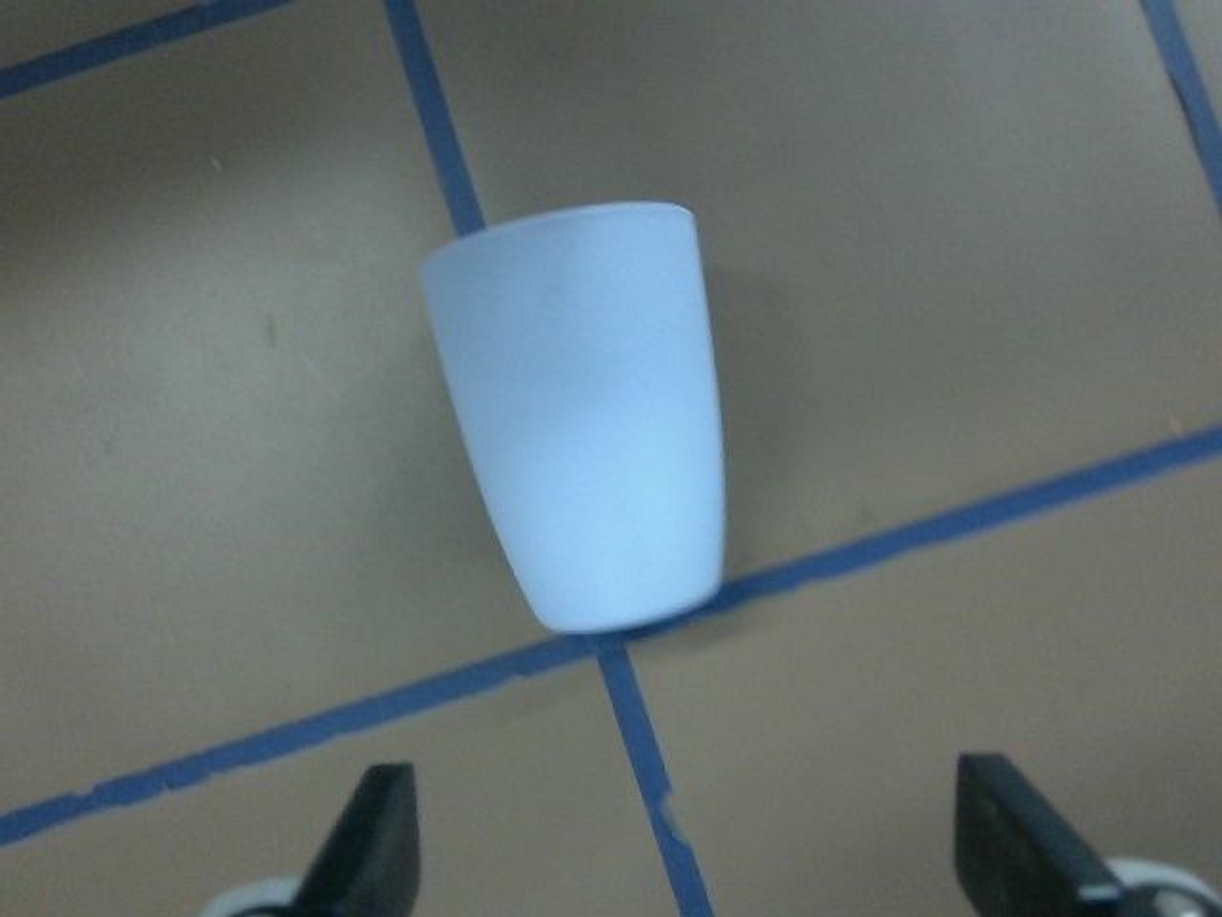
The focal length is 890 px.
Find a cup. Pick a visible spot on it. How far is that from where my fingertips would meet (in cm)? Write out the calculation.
Where the fingertips would meet: pixel (681, 780), depth ≈ 16.0 cm
Cup: pixel (566, 314), depth ≈ 21.8 cm
Forward = object depth - fingertip depth = 21.8 - 16.0 = 5.8 cm
Right of the fingertips ≈ -2.4 cm
Down from the fingertips ≈ -9.4 cm
Distance = sqrt(forward^2 + right^2 + down^2) = sqrt(5.8^2 + (-2.4)^2 + (-9.4)^2) = 11.3 cm
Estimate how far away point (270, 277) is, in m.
0.30
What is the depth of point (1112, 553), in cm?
28.5
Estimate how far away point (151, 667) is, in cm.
29.0
